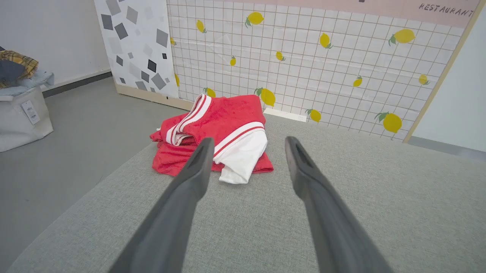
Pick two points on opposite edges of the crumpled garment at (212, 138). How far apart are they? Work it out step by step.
Real size ≈ 21.3 cm
Opposite edges: (150, 138), (267, 139)
Size in the image = √((267 − 150)² + (139 − 138)²) = 117 px
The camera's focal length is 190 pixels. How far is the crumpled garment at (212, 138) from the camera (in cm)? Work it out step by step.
Depth = focal length × real size ÷ size in the image = 190 × 21.3 ÷ 117 = 34.6 cm
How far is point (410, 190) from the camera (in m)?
0.275
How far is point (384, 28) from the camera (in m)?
0.689
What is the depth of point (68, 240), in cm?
20.9
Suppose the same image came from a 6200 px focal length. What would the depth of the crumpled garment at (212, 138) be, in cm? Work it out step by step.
Depth = focal length × real size ÷ size in the image = 6200 × 21.3 ÷ 117 = 1128.7 cm
